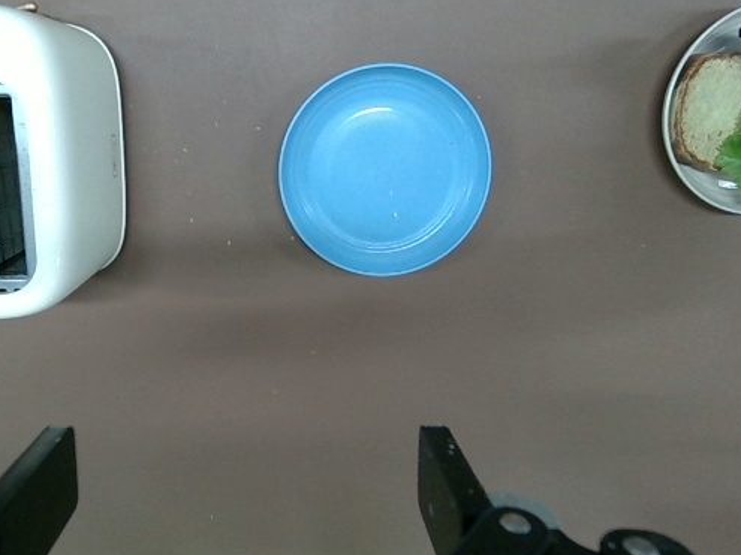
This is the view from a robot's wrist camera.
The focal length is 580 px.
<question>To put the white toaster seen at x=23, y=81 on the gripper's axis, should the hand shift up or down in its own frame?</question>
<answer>up</answer>
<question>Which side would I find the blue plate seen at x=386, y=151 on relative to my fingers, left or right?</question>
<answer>right</answer>
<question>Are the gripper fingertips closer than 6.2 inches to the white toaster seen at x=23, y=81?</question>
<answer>no</answer>
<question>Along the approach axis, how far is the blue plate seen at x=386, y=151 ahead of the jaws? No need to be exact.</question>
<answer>40 centimeters</answer>
